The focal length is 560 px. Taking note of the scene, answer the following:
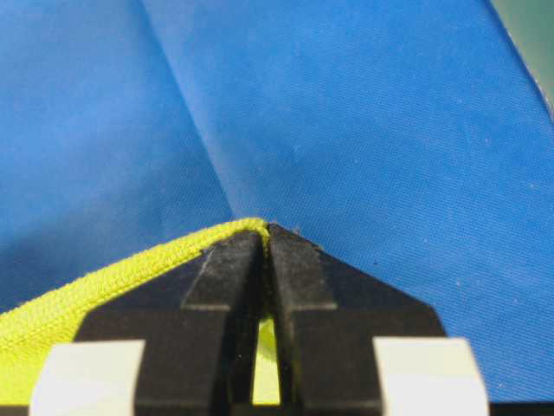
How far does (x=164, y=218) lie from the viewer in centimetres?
25.8

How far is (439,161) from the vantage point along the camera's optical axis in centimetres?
26.9

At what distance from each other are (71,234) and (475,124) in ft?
0.653

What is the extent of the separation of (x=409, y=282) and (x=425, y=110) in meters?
0.087

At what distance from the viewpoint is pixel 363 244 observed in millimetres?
256

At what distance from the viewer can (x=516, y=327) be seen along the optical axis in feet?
0.812

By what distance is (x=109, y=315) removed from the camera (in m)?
0.082

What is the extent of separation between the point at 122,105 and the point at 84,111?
0.73 inches

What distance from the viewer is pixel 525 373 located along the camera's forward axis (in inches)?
9.48

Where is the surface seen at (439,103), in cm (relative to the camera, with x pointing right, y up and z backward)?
(8.2, 5.6, -27.8)

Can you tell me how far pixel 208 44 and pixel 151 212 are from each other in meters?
0.092

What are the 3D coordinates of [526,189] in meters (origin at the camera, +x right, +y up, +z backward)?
(0.120, 0.013, -0.266)

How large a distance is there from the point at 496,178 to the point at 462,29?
0.083 meters

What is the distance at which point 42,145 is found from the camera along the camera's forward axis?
267 mm

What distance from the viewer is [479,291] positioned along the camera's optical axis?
0.251 meters

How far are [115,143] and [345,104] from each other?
11.3cm

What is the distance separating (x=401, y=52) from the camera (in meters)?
0.286

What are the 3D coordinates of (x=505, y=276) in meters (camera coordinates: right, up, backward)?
(0.105, -0.027, -0.254)
